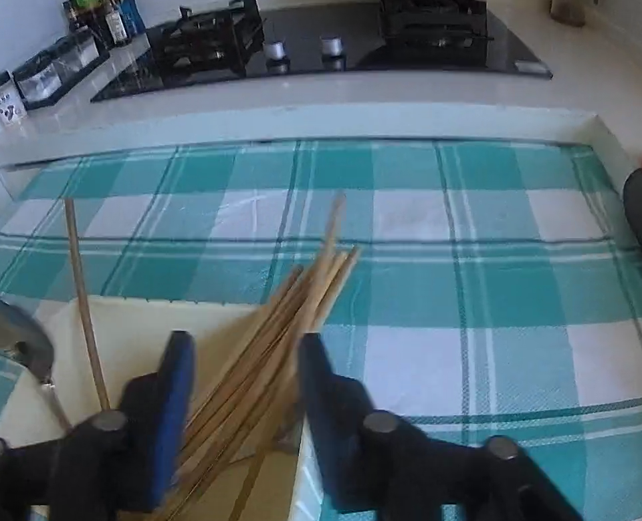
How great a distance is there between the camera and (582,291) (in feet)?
1.058

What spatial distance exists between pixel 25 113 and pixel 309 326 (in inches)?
29.96

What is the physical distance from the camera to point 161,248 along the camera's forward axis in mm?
411

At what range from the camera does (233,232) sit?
0.416 meters

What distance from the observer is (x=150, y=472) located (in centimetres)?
6.8

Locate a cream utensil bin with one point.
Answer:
(304,514)

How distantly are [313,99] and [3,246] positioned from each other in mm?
468

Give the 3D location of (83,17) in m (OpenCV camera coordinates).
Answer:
(-0.549, -0.592, 0.742)

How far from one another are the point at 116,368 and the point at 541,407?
11.73 inches

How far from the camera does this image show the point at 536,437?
249mm

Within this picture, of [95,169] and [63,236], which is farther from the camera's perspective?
[95,169]

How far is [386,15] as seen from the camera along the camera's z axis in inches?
23.10

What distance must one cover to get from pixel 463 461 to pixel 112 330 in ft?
0.672

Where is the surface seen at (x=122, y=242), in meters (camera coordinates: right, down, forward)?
(-0.222, -0.018, 0.422)

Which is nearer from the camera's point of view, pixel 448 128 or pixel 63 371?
pixel 63 371

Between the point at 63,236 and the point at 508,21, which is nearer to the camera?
the point at 63,236

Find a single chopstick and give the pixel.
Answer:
(81, 280)

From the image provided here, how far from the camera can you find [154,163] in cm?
51.6

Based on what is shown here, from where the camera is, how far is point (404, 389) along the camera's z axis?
0.290 m

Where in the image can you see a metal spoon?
(13, 330)
